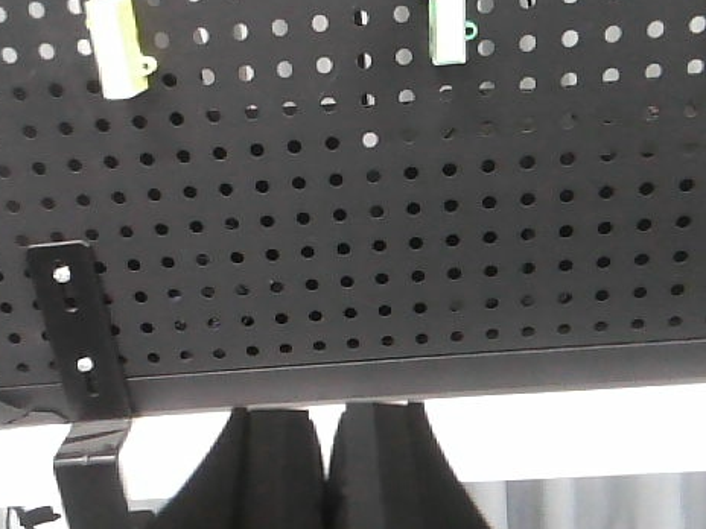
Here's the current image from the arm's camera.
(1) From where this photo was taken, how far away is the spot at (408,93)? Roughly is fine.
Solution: 30 cm
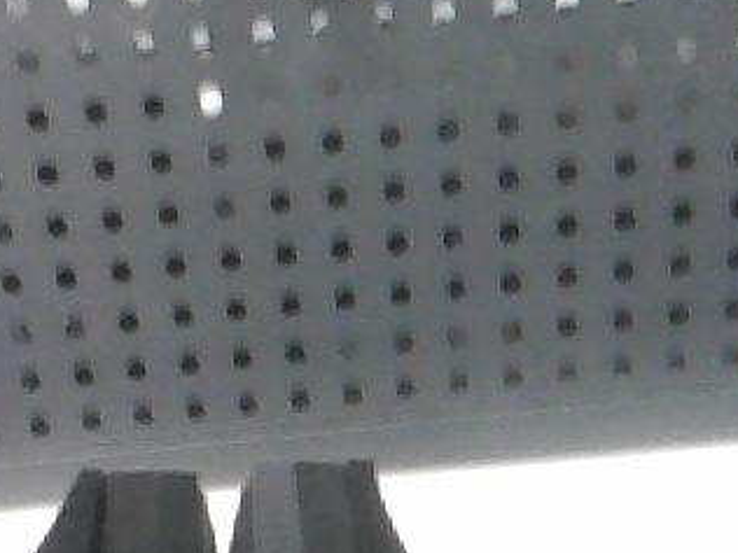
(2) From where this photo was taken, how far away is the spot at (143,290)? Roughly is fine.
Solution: 32 cm
